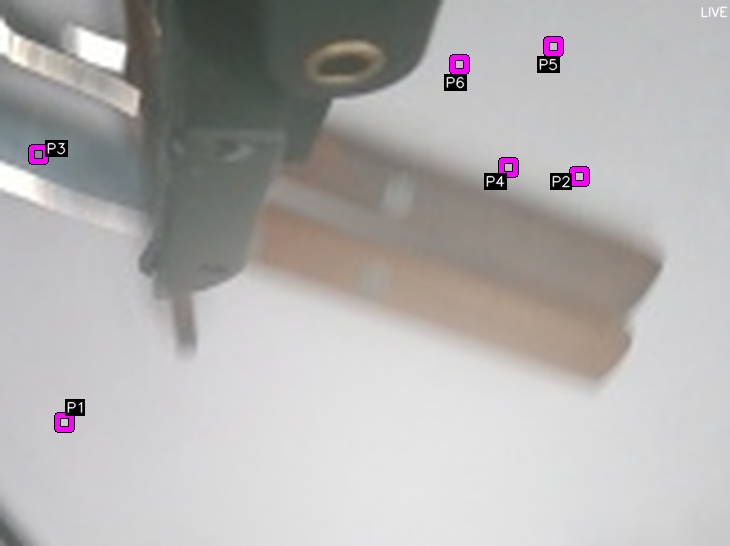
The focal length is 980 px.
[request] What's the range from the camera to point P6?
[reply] It's 18.5 centimetres away.
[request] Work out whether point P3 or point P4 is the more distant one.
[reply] Point P4 is the farther one.
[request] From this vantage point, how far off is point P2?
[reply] Estimated at 20.5 centimetres.
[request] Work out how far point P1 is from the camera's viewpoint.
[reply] About 20.0 centimetres from the camera.
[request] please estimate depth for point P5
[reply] 18.9 centimetres.
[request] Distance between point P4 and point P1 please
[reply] Somewhere around 10.4 centimetres.
